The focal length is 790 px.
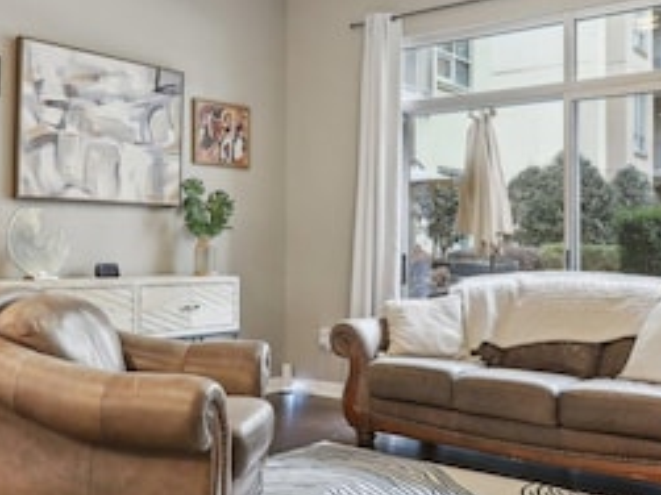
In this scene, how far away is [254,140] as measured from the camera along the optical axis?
19.5 feet

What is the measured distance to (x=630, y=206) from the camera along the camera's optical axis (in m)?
4.79

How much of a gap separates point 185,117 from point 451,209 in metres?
1.97

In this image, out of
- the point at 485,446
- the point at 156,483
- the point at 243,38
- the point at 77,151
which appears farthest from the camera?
the point at 243,38

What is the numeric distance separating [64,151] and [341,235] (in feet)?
7.04

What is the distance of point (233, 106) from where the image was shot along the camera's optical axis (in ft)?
18.9

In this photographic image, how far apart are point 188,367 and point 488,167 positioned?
9.30ft

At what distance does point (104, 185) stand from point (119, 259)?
0.49 m

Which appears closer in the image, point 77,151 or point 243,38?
point 77,151

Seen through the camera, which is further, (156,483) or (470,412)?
(470,412)

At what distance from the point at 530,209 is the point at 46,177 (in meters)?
3.03

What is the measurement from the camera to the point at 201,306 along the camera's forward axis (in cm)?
504

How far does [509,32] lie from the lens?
528 centimetres

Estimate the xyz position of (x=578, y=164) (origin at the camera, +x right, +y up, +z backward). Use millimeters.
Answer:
(1542, 521, -4977)

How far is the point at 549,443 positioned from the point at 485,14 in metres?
2.88

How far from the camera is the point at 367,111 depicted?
18.5ft

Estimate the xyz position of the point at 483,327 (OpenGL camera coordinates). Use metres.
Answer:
(0.86, -0.46, -4.52)

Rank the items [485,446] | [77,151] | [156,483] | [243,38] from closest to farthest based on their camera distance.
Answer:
[156,483] < [485,446] < [77,151] < [243,38]

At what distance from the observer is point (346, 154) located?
19.3ft

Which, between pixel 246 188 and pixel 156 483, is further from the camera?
pixel 246 188

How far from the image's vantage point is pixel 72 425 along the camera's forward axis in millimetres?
2488

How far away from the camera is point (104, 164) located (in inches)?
191

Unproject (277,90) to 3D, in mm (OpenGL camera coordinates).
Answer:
(-421, 1230, -6168)
